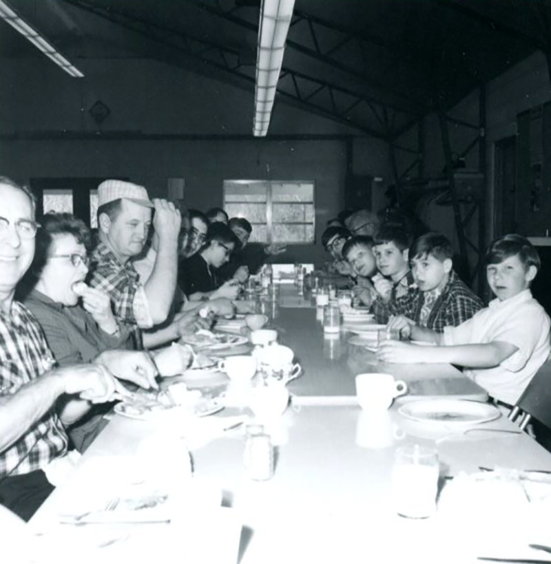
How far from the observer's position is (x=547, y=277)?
4898 millimetres

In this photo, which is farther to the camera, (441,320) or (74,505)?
(441,320)

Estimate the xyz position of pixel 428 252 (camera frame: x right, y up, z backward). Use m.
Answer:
(0.78, 0.15, -3.64)

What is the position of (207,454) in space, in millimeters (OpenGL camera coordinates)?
(-143, -365, -1508)

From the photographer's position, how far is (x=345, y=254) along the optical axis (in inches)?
241

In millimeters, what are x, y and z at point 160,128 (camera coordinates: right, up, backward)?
(-2095, 2782, -12984)

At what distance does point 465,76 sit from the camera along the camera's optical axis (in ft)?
29.6

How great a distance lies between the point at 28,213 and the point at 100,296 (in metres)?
0.73

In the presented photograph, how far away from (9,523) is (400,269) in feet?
13.2

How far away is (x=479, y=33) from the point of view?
7383 mm

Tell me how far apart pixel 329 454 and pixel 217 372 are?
997 millimetres

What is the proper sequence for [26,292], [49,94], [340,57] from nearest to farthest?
[26,292]
[340,57]
[49,94]

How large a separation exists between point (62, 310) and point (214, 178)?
1080 centimetres

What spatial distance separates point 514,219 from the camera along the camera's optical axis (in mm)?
8336

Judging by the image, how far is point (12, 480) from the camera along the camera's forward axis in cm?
181

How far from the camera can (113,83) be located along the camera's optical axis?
1292cm

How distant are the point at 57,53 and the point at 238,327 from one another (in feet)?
19.5

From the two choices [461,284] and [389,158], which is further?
[389,158]

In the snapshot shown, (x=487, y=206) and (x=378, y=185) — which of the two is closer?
(x=487, y=206)

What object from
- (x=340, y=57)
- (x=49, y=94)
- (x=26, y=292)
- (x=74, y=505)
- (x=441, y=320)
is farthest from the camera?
(x=49, y=94)

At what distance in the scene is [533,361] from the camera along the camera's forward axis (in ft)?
9.17

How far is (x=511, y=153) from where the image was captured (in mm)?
8578

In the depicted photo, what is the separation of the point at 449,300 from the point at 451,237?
7211mm
